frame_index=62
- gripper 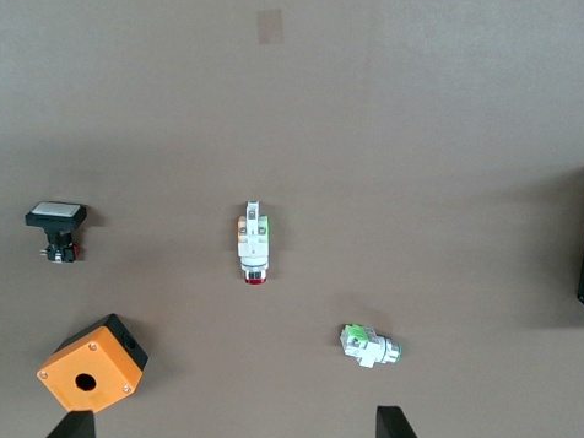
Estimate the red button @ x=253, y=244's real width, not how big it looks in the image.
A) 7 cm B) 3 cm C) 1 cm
B

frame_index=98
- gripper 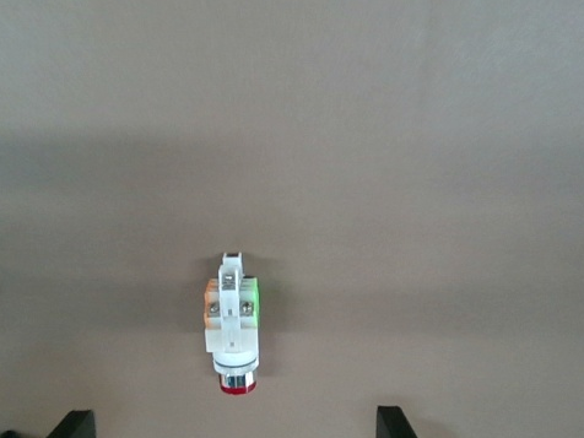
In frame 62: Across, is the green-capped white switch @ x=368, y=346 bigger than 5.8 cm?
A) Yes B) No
B

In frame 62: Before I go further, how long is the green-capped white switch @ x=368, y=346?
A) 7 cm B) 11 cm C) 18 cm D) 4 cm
A

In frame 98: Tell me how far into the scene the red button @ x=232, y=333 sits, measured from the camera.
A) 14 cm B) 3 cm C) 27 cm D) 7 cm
C

